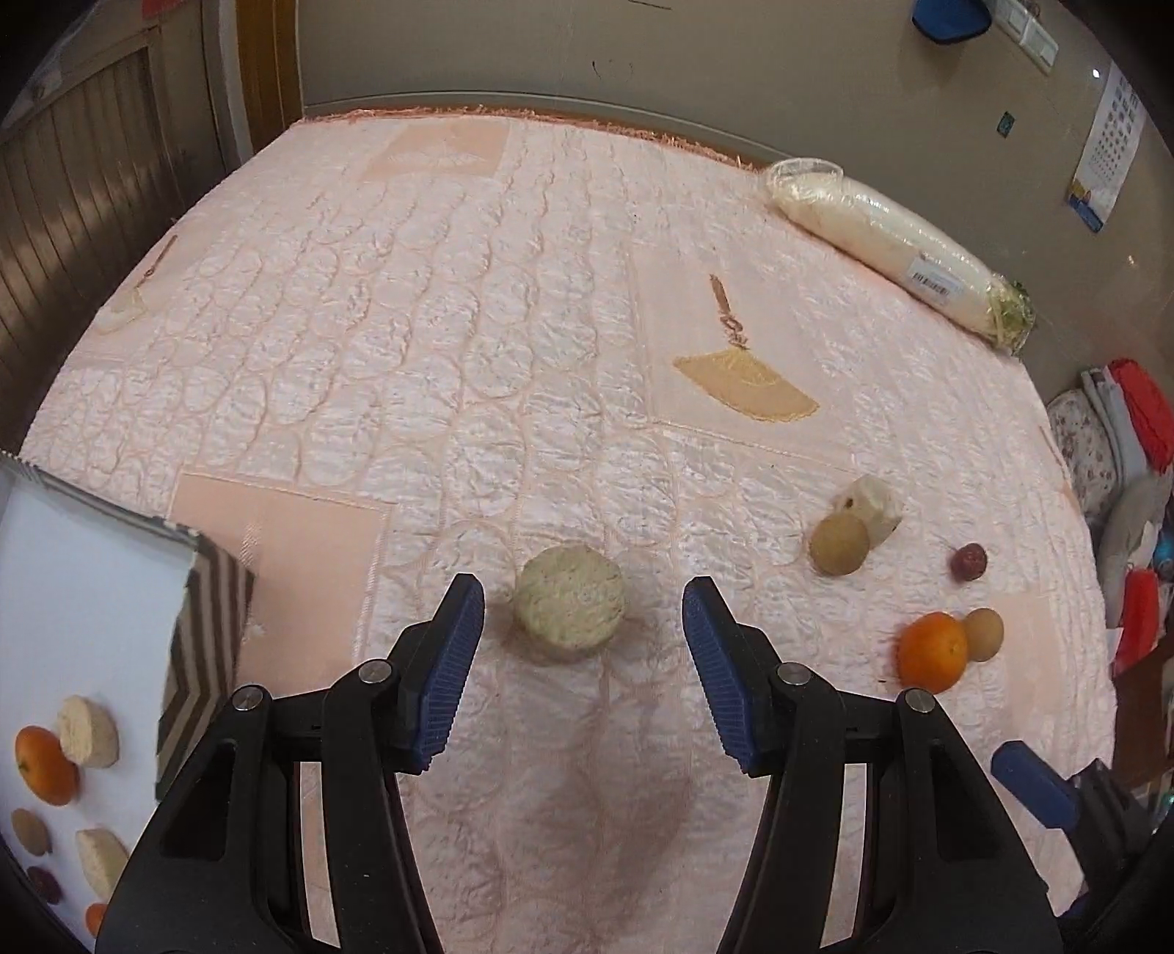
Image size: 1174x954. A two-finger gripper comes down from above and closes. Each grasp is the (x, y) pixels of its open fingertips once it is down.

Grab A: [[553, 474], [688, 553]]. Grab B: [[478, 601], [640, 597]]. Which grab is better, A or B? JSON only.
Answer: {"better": "B", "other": "misses"}

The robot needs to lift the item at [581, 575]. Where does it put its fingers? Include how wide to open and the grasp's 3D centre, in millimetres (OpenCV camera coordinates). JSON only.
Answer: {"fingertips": [[490, 561], [637, 652]], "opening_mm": 53, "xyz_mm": [-5, 38, 131]}

